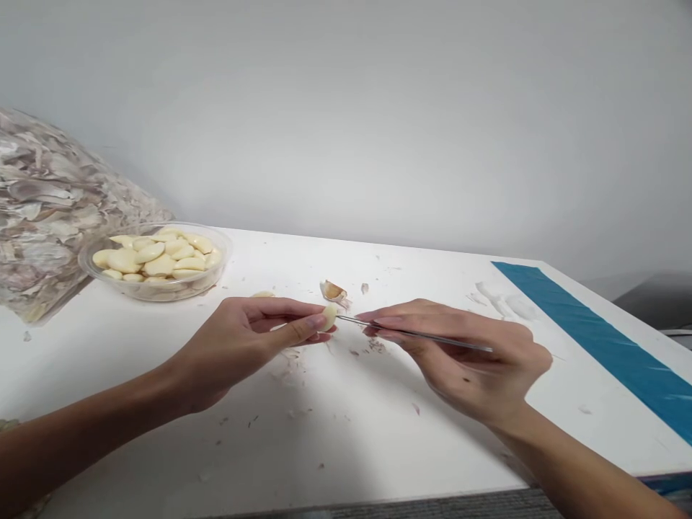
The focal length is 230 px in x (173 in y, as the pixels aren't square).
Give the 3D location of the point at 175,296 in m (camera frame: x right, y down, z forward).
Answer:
(-0.181, 0.053, 0.212)

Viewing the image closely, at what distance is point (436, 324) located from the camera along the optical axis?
0.13 m

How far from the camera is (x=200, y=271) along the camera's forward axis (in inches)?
7.77

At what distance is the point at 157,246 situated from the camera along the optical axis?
0.620 feet

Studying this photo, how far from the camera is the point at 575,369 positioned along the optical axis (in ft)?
1.09

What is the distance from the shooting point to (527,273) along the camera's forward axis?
549mm

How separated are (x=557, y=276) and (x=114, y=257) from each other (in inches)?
30.46

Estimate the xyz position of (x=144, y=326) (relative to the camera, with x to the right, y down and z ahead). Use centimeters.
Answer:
(-19.3, 8.7, 18.6)

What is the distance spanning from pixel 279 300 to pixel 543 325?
417 millimetres

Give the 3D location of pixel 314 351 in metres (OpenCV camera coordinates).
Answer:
(-0.033, 0.124, 0.229)

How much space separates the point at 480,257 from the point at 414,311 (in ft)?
1.57

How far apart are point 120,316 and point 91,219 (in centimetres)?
13.3

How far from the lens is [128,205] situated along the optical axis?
0.733 feet

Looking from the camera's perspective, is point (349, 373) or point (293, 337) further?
point (349, 373)

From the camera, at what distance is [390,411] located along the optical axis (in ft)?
0.68

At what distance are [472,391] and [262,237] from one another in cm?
36.0

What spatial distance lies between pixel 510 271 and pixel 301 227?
1.547ft

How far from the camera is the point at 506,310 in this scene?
0.40 m

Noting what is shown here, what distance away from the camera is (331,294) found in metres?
0.29
